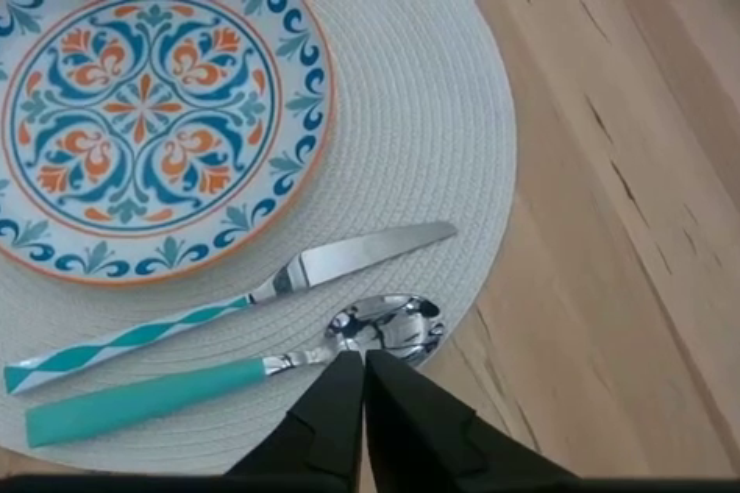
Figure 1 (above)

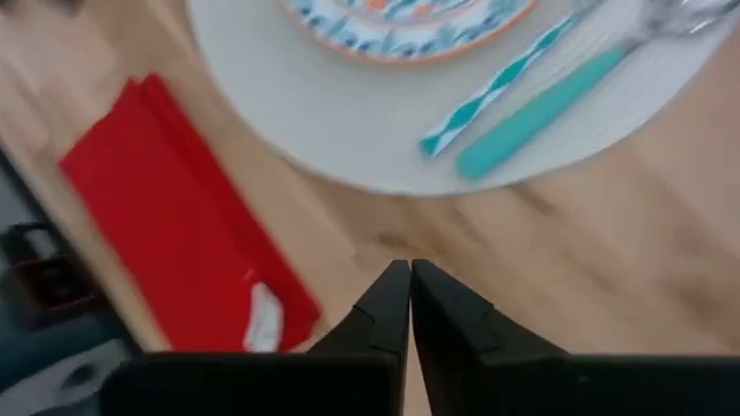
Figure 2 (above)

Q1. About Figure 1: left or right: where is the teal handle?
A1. left

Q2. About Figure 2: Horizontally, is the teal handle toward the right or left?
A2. right

